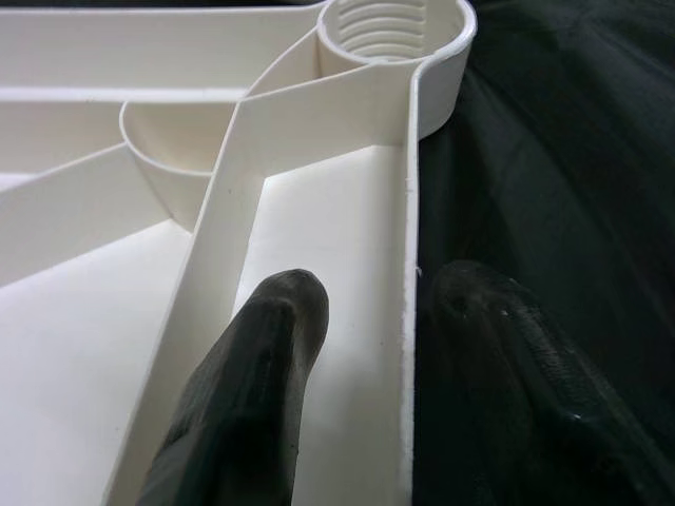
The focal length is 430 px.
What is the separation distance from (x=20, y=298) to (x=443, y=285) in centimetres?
16.9

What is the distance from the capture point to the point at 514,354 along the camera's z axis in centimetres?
6.4

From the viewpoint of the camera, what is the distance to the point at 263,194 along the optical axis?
0.574 ft

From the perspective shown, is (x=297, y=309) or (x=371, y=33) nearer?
(x=297, y=309)

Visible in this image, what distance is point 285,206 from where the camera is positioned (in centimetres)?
17.1

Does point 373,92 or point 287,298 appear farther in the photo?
point 373,92

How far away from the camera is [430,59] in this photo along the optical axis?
0.187 meters

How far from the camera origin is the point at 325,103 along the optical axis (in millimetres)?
177

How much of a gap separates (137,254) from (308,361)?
0.118 m

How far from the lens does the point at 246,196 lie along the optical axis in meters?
0.166

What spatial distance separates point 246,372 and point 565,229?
133 mm

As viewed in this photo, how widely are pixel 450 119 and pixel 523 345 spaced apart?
14.9cm

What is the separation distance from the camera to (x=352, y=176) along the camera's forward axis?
0.181 meters

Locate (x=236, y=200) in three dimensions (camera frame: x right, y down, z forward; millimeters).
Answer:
(-38, -19, 159)

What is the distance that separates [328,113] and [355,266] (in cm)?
6.8

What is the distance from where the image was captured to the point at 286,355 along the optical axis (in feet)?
0.216

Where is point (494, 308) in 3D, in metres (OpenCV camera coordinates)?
(0.026, 0.009, 0.072)

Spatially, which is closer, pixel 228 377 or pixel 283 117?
pixel 228 377

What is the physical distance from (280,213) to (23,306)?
0.351 feet

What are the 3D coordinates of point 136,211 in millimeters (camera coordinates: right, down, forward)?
(-81, -17, 170)

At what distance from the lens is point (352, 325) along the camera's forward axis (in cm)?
13.3
